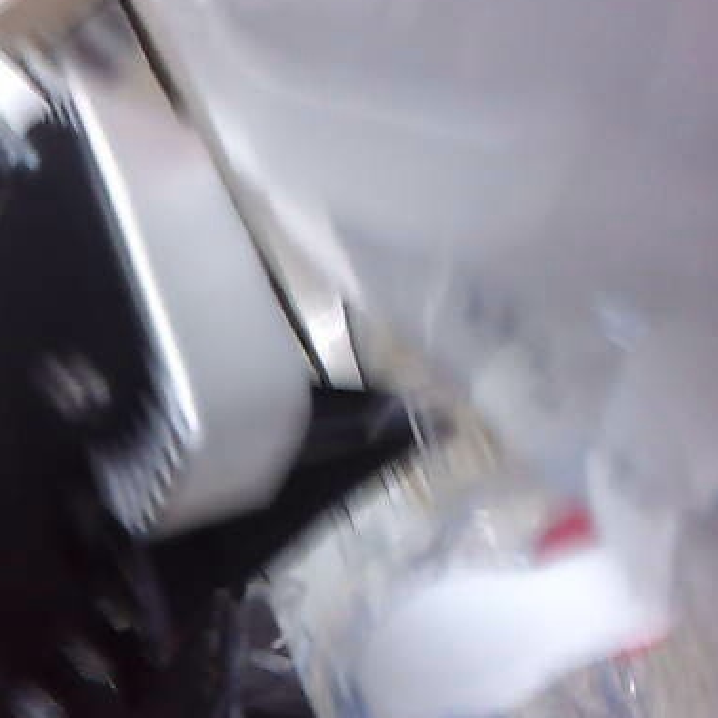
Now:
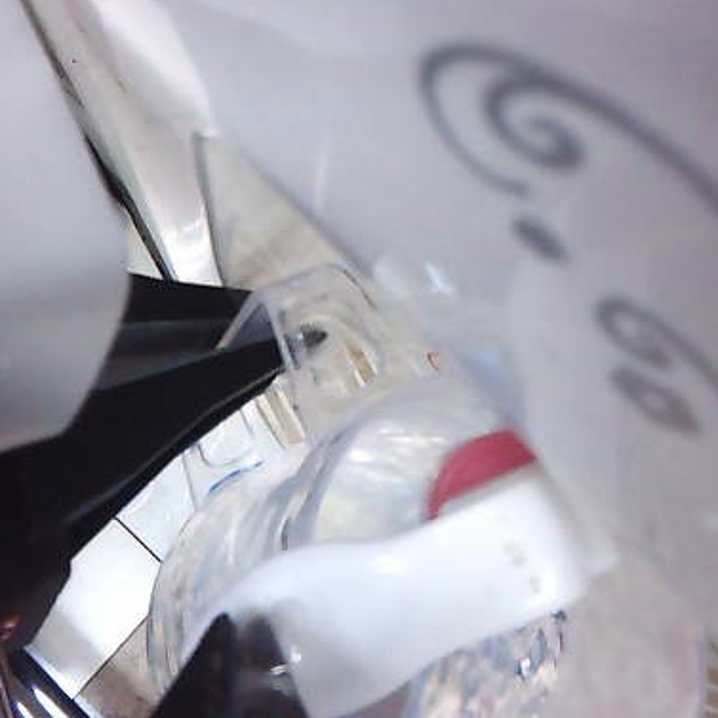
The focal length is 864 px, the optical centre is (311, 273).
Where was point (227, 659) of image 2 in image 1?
on the gripper
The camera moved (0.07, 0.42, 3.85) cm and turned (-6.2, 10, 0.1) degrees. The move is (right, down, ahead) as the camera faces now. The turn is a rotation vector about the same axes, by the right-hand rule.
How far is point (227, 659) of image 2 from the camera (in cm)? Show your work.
In image 1: it moves with the camera, so can't triangulate
Estimated depth ≈ 8.4 cm
